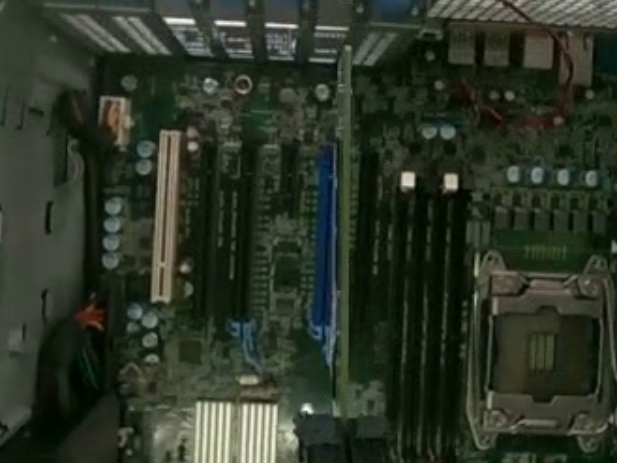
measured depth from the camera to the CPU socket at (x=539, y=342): 391 mm.
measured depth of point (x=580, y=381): 393 mm.
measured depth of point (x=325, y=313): 383 mm.
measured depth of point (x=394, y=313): 389 mm.
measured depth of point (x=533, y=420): 392 mm.
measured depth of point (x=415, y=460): 392 mm.
